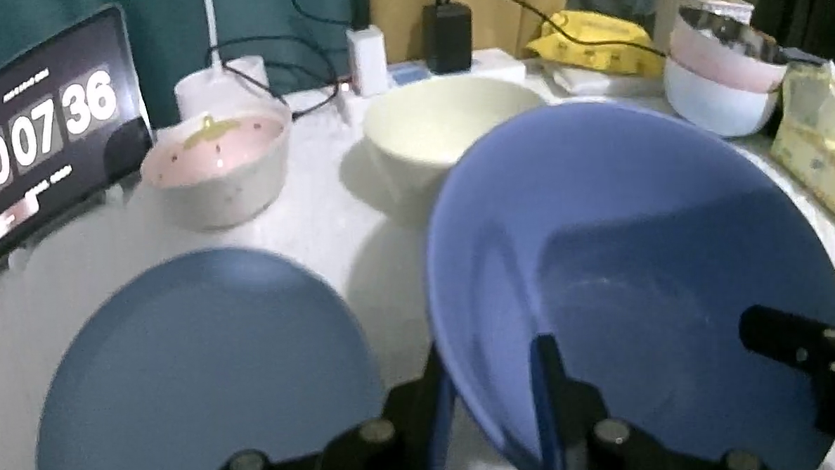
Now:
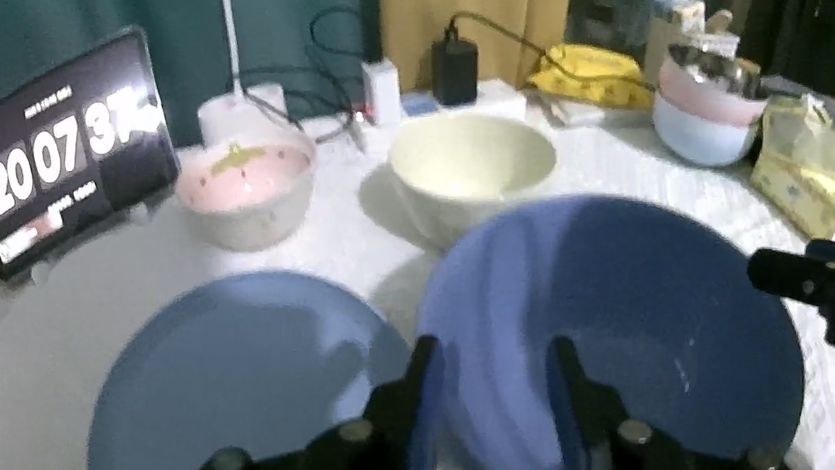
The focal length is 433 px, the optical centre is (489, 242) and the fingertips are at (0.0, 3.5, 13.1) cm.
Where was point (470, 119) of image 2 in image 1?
[462, 85]
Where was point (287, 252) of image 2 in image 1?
[259, 230]
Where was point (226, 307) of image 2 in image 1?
[183, 290]
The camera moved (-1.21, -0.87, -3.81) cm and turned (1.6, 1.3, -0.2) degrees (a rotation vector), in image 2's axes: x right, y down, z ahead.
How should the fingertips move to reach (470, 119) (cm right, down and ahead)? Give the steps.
Match in image 1: (462, 85)
Lens distortion: too large to triangulate
Depth by eye: about 33.9 cm
Right of the camera: about -1.6 cm
Down from the camera: about -9.9 cm
Offset = (right, down, depth) - fingertips = (-1.6, -9.9, 33.9) - (0.0, 3.5, 13.1) = (-1.6, -13.4, 20.8) cm
Would the fingertips close on that exact spot? no
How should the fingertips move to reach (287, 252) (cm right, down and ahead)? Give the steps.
Match in image 1: (259, 230)
Lens distortion: too large to triangulate
Depth by eye: about 30.5 cm
Right of the camera: about -15.4 cm
Down from the camera: about 0.7 cm
Offset = (right, down, depth) - fingertips = (-15.4, 0.7, 30.5) - (0.0, 3.5, 13.1) = (-15.4, -2.8, 17.4) cm
Would the fingertips close on that exact spot? no
